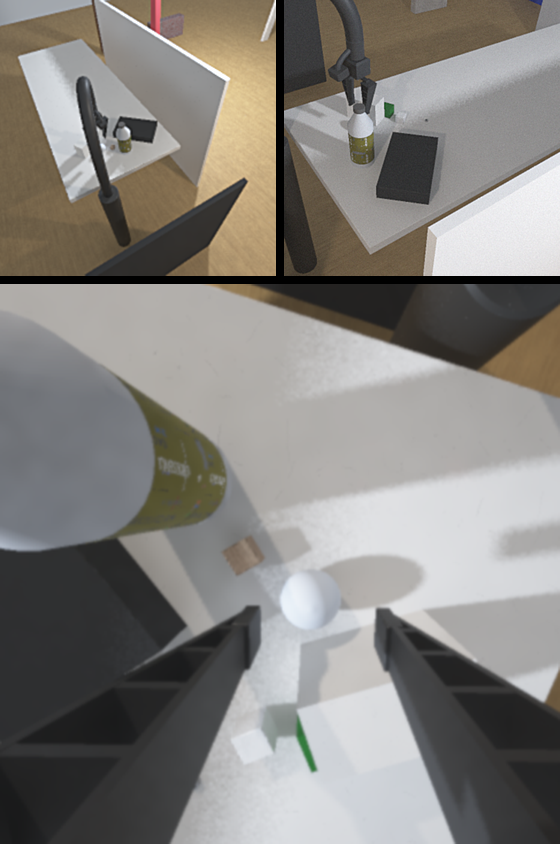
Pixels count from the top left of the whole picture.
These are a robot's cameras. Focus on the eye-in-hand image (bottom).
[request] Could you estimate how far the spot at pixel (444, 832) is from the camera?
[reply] Roughly 10.4 inches
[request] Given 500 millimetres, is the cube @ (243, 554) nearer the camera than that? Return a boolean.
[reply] True
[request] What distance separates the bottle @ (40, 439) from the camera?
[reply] Roughly 3.2 inches
